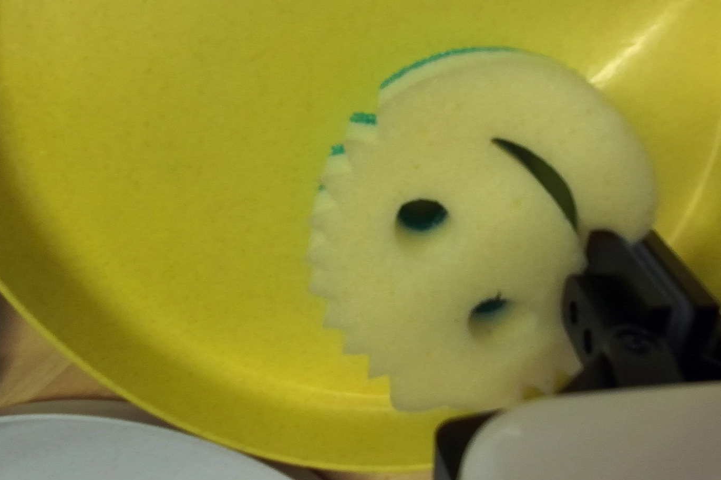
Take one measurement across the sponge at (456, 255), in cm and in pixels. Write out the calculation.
Actual size ≈ 10.0 cm
Endpoints: (390, 388), (555, 61)
Apparent size = √((555 - 390)² + (388 - 61)²) = 366 px
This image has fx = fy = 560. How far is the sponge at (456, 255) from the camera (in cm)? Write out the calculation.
Depth = focal length · actual size / apparent size = 560 · 10.0 / 366 = 15.3 cm
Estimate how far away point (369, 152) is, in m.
0.138
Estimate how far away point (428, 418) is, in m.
0.214
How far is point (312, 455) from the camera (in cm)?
20.4
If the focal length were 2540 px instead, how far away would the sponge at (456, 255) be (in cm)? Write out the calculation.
Depth = focal length · actual size / apparent size = 2540 · 10.0 / 366 = 69.4 cm
